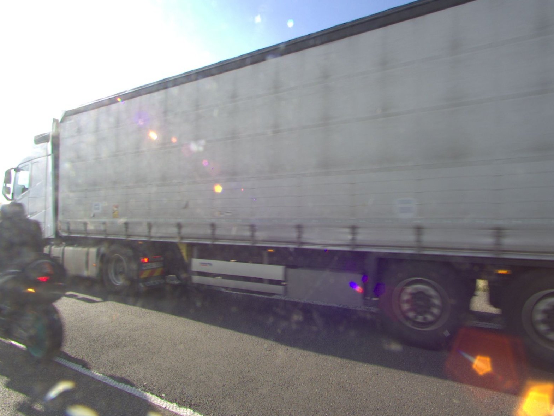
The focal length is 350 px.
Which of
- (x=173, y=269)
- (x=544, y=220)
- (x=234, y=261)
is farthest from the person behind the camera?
(x=173, y=269)

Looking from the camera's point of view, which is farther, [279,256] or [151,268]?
[151,268]

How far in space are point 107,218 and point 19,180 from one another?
410cm

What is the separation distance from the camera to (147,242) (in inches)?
302

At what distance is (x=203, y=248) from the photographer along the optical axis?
20.9ft

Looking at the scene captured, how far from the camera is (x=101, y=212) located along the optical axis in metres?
7.23

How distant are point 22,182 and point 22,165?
17.8 inches

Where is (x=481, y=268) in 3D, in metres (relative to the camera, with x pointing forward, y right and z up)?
(3.88, 2.32, -0.66)

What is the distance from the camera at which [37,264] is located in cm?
344

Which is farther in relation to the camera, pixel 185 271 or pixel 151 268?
pixel 185 271

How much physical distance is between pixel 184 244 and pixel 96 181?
8.13 feet

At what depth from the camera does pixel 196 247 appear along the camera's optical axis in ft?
20.5

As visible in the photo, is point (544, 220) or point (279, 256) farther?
point (279, 256)

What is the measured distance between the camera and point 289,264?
5292mm

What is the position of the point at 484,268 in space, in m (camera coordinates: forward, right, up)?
(3.85, 2.33, -0.65)

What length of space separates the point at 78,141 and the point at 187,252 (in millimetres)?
3605

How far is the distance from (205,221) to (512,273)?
13.9ft

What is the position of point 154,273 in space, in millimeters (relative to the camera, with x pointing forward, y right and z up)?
(6555, -2320, -1196)

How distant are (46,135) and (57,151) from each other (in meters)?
0.90

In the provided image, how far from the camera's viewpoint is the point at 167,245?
24.0 ft

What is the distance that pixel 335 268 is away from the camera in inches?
192

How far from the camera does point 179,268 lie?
7182 millimetres

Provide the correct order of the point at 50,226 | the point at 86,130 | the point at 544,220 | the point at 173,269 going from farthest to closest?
1. the point at 86,130
2. the point at 173,269
3. the point at 50,226
4. the point at 544,220
